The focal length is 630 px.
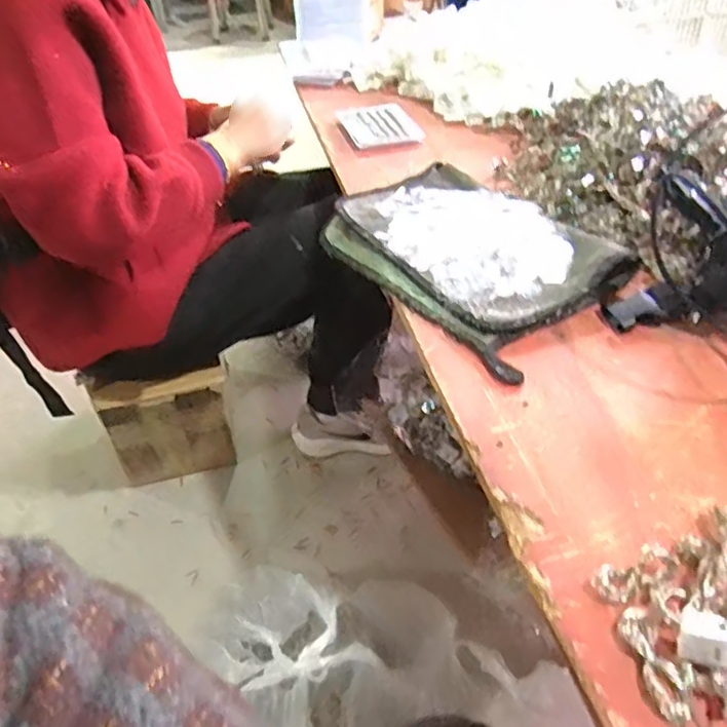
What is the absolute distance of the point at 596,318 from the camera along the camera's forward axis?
53.7 centimetres

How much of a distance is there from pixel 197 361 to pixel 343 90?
533 mm

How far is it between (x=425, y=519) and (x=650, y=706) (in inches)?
28.85

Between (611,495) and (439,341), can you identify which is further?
(439,341)

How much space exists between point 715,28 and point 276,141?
174.5 cm

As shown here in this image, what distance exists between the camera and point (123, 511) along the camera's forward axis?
1.085 m

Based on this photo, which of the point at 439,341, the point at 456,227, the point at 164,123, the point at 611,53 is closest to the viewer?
the point at 439,341

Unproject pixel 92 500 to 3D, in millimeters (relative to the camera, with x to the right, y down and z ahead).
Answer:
(-480, 243, 1109)

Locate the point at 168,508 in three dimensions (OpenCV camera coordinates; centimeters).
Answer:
(-33.8, 25.2, 108.6)

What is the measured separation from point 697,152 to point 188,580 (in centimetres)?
88.7

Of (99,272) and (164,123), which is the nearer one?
(99,272)

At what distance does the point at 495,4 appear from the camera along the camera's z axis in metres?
1.016

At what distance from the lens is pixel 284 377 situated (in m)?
1.379

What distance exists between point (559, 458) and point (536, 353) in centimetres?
10.9

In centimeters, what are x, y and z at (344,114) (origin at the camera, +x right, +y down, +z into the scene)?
(-2.8, -37.3, 93.6)

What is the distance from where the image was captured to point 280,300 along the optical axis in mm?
908

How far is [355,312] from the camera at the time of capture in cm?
97.2

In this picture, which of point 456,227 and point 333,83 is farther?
point 333,83

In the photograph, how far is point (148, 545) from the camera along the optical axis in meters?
1.032

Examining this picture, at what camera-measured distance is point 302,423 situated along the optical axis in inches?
44.11

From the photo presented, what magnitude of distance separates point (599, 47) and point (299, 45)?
58.3 cm

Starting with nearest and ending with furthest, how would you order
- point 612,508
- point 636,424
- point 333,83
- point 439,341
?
1. point 612,508
2. point 636,424
3. point 439,341
4. point 333,83

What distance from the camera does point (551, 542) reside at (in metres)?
0.369
